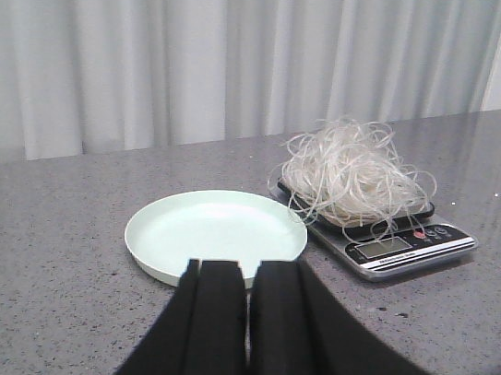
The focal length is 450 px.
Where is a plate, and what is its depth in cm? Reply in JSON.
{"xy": [244, 228], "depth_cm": 50.1}
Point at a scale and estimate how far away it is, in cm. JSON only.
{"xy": [431, 241], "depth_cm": 45.5}
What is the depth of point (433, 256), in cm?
43.6
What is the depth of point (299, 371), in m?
0.08
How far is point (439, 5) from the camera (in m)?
0.93
